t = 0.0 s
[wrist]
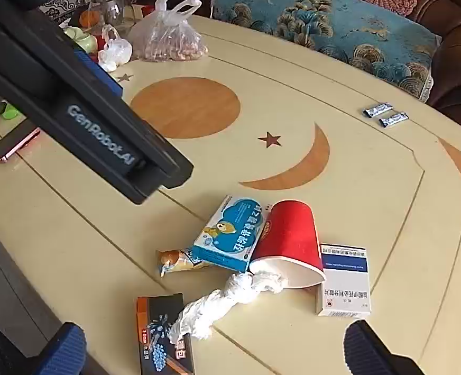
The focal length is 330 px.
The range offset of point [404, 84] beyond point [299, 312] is sixty centimetres.
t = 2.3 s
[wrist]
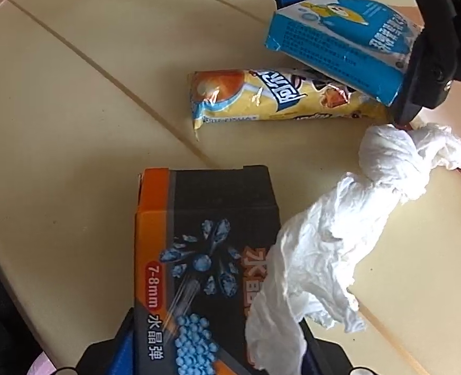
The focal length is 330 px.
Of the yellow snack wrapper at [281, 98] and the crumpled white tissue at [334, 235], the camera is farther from the yellow snack wrapper.
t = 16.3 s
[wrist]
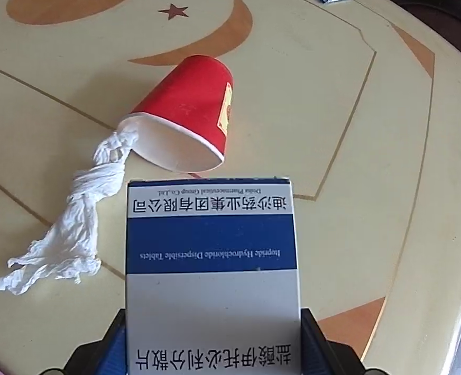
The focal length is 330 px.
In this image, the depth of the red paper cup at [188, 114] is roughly twenty-two centimetres.
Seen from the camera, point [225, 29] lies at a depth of thirty-six centimetres.
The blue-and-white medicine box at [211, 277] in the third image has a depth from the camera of ten centimetres.
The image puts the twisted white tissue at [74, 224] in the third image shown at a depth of twenty-one centimetres.
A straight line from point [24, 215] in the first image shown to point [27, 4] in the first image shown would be forty-four centimetres long.
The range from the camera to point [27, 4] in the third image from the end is seven centimetres.
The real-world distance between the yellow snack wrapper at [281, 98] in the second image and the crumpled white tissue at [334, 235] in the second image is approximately seven centimetres.
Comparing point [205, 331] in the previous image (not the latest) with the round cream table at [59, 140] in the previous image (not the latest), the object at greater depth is the round cream table at [59, 140] in the previous image (not the latest).
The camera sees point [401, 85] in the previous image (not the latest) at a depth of twelve centimetres.
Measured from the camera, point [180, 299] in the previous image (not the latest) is ten centimetres away.
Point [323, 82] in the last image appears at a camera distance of thirty-five centimetres.
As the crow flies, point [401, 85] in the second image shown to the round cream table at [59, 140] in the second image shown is seventeen centimetres.
